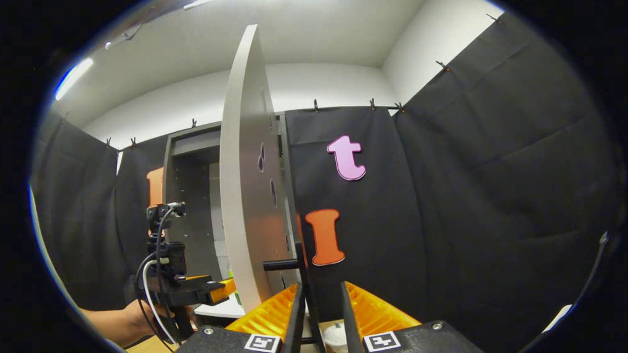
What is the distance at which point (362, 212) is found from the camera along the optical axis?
0.994 meters

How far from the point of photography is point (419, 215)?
101.6cm

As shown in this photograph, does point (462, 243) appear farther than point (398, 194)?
No

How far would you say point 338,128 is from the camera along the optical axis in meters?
1.158

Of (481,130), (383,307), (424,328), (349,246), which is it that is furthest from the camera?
(349,246)

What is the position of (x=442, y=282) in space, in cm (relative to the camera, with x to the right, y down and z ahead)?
(71.9, 64.8, 77.3)

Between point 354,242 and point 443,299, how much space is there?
687 mm

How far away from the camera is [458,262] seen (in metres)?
0.713

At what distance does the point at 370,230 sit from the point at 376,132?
0.681m

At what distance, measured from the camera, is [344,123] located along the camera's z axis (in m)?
1.176

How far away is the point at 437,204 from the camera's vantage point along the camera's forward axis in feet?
2.972

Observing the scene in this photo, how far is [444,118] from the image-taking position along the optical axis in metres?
0.847

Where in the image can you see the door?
(246, 182)

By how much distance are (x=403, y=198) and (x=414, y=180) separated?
0.510 feet

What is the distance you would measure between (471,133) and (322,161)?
31.36 inches

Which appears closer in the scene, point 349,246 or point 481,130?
point 481,130

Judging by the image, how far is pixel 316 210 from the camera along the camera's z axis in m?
0.978

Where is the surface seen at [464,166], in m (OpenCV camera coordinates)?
(0.716, -0.073, 0.743)
